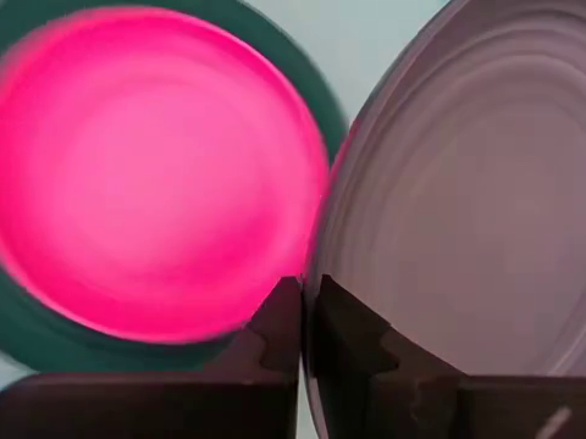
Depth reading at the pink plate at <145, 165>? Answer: 9.0 in.
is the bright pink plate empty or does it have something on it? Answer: it's empty
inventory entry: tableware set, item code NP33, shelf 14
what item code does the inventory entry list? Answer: NP33
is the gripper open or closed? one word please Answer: closed
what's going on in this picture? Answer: a gripper is at the rim of a greyish mauve plate, next to a bright pink plate sitting on a dark green one on a pale surface.
